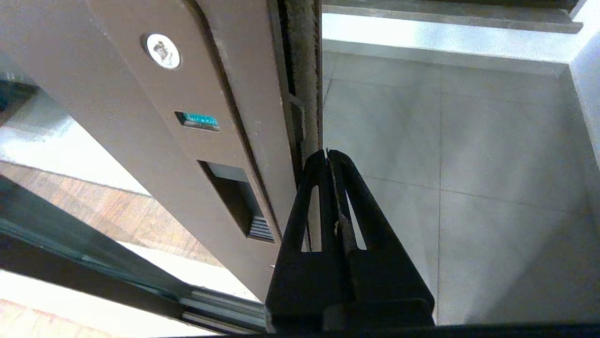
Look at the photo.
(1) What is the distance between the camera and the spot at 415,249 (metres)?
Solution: The camera is 1.32 meters from the spot at 415,249.
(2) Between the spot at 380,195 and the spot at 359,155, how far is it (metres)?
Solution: 0.25 meters
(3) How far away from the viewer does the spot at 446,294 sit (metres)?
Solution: Close to 1.22 meters.
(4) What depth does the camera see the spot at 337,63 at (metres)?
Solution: The spot at 337,63 sits about 1.94 meters away.
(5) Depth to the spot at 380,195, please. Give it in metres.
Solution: It's 1.47 meters away.
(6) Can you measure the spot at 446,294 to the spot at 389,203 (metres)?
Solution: 0.44 meters or so.
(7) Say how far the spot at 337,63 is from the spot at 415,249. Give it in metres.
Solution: My estimate is 1.24 meters.
